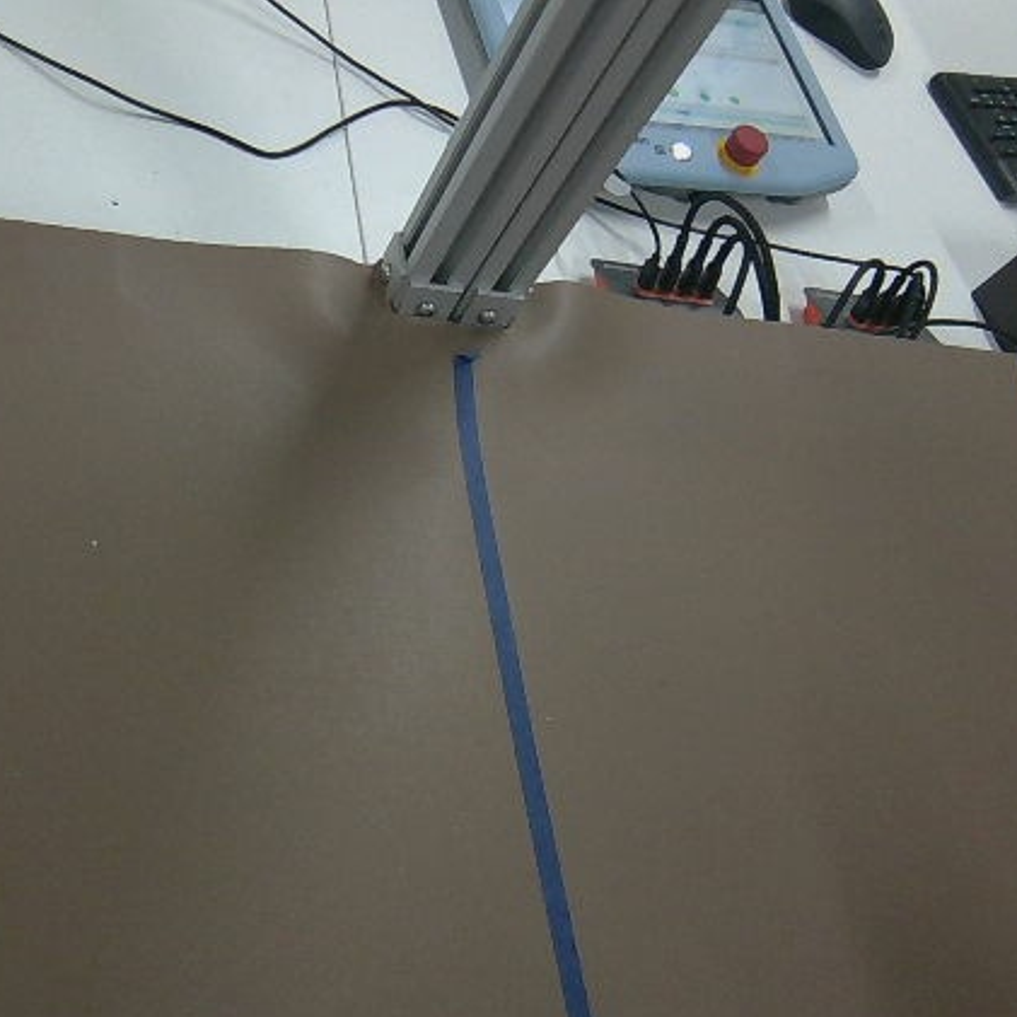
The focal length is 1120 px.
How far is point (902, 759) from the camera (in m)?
0.53
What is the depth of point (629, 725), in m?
0.48
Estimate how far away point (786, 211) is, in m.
0.85
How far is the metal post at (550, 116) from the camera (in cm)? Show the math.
Real span: about 6.7 cm
Endpoints: (486, 72), (617, 163)
Span in the image = sqrt((617 - 486)^2 + (163 - 72)^2) = 160 px
Distance = focal length * real span / span in the image = 1120 * 6.7 / 160 = 46.9 cm
